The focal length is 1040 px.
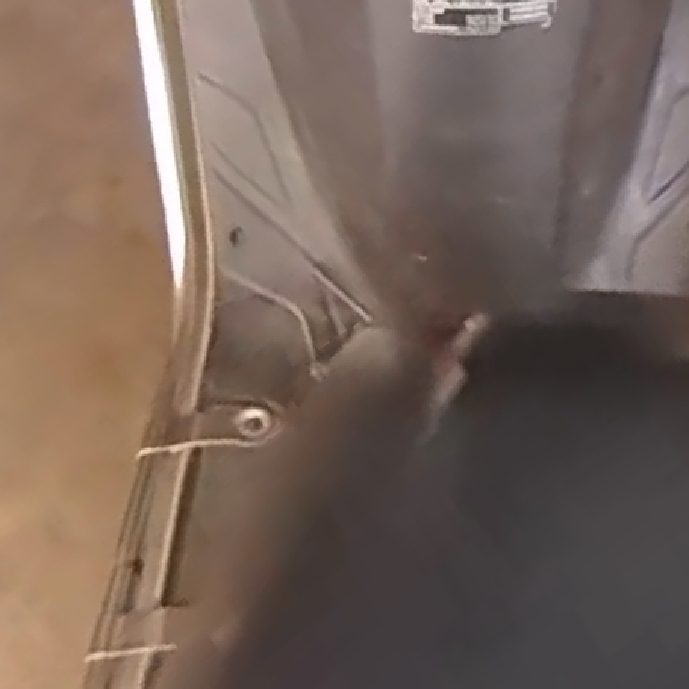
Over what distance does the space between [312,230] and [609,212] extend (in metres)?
0.23

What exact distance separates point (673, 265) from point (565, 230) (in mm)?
120

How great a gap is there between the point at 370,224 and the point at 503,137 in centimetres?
13.3

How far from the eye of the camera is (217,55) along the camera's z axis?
76.3 centimetres

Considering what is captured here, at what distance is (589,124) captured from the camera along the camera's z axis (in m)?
0.65

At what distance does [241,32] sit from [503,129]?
242 mm

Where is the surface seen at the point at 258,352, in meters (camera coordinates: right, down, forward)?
(-0.061, 0.004, 0.789)

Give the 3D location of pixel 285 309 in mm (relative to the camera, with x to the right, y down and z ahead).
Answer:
(-42, -28, 806)

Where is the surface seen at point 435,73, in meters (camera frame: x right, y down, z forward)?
(0.053, -0.159, 0.597)

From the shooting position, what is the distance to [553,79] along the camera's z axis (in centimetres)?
60.7

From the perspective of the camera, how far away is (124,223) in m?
1.34

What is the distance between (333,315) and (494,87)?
25.0 cm

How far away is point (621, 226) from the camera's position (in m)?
0.78

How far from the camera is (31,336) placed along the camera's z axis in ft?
4.04

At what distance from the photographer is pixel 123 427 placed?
3.886 feet

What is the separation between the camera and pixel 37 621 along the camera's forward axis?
1.03m

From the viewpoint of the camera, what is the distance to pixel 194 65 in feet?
2.50
